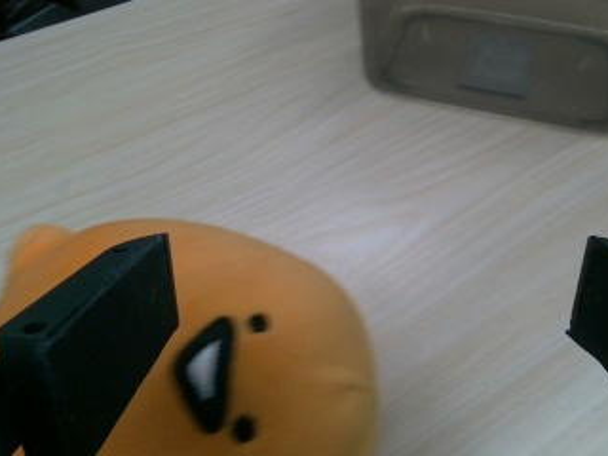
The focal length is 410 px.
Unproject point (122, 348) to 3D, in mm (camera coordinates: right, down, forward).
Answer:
(-30, 20, 72)

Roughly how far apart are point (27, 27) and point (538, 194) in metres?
1.969

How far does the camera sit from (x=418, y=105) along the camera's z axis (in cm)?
30.2

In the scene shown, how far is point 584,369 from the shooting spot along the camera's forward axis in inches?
7.51

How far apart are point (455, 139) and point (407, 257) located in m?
0.102

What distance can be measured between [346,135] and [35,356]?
258 millimetres

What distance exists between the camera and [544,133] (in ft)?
0.900

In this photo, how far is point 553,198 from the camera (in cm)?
24.5

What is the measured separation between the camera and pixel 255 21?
1.258ft

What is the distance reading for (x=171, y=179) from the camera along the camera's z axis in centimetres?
28.5

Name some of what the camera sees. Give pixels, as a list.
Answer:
- orange plush toy (219, 371)

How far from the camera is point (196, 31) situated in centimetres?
38.4

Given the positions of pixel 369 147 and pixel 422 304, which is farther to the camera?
pixel 369 147

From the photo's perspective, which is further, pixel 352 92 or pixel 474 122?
pixel 352 92

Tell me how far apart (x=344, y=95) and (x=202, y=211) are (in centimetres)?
14.0

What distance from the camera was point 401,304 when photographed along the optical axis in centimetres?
21.9

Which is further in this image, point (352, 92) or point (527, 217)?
point (352, 92)

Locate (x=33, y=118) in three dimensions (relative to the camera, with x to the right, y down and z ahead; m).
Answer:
(-0.210, -0.085, 0.336)
